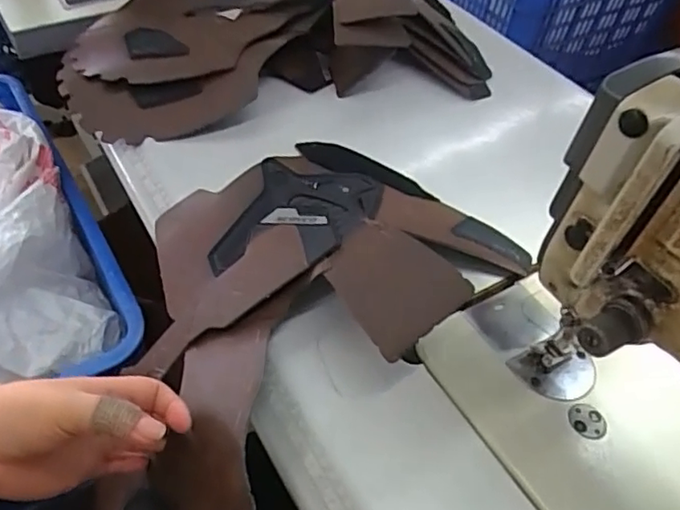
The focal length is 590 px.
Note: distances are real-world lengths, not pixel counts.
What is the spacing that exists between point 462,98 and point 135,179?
36.1 cm

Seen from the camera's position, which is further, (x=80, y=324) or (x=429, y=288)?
(x=80, y=324)

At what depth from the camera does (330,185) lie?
495mm

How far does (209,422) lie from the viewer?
39.5 centimetres

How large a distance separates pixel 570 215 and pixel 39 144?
0.630m

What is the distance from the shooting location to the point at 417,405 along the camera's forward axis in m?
0.423

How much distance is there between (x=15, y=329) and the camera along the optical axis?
0.561m

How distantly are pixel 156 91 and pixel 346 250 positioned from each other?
30.2 cm

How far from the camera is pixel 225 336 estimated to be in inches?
16.95

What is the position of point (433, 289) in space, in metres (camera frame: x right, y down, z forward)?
(0.062, 0.023, 0.401)

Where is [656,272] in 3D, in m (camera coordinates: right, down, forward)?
(0.159, 0.008, 0.308)

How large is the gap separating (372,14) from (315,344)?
1.196ft

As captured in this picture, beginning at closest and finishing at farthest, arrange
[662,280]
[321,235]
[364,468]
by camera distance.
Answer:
[662,280]
[364,468]
[321,235]

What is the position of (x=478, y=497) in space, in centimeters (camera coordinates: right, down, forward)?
(8.8, 15.5, 39.0)

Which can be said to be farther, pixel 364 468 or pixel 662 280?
pixel 364 468

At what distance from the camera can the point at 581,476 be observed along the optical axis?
16.27 inches

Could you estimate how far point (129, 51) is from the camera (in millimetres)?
620

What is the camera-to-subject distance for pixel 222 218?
0.486 meters

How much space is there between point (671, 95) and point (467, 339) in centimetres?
23.2

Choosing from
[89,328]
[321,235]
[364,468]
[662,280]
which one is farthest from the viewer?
[89,328]

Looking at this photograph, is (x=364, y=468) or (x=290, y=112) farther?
(x=290, y=112)

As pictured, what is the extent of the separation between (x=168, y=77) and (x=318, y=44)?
0.173 metres

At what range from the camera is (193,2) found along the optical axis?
672 millimetres
